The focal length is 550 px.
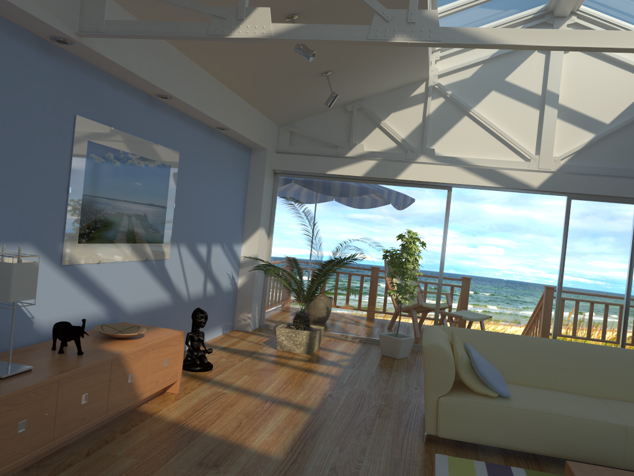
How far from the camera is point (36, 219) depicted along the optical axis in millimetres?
3165

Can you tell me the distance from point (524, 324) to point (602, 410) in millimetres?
9607

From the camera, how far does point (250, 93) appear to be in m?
5.51

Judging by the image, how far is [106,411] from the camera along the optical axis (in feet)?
10.2

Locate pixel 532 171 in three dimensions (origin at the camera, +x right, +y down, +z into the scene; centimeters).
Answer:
(248, -77, 634)

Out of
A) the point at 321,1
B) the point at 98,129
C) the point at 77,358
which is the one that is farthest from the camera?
the point at 321,1

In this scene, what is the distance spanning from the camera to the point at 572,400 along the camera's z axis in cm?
355

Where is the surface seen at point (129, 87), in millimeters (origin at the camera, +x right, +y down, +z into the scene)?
(-1350, -1082, 3958)

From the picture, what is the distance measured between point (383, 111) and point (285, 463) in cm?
473

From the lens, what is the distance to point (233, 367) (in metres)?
4.89

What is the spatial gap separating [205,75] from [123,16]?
128 cm

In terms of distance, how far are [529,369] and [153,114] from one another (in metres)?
3.42

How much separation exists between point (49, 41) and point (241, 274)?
3889mm

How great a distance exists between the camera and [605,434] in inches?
127

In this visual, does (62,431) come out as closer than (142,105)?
Yes

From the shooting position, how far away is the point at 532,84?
6.35 metres

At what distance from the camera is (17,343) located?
10.2 ft

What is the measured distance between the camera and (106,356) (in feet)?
10.2

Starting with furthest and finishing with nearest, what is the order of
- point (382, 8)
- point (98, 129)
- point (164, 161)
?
point (164, 161) > point (98, 129) > point (382, 8)

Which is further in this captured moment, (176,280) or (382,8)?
(176,280)

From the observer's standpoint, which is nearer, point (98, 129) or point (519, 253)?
point (98, 129)

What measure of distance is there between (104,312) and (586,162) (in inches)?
208

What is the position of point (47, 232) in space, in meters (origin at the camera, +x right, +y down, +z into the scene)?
(-1.60, -0.03, 3.27)
